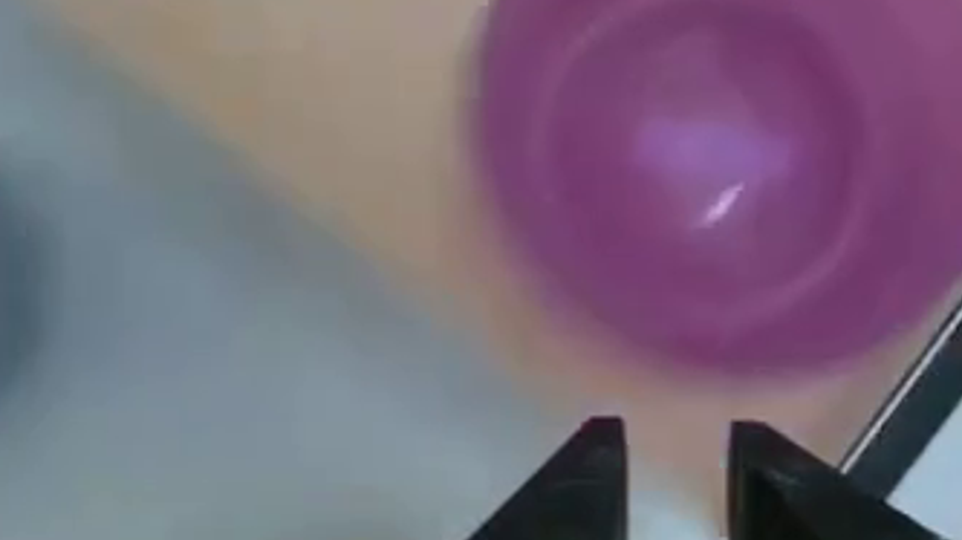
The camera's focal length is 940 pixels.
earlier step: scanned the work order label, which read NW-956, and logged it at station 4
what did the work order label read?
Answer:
NW-956
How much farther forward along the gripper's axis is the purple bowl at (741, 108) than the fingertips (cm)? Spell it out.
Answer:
Sixteen centimetres.
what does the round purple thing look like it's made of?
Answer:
shiny plastic, by the look of it
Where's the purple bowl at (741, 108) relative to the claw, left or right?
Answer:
Right.
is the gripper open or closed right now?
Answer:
it's open, with a gap between the two fingers.
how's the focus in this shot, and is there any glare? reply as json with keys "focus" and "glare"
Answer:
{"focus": "blurry", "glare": true}
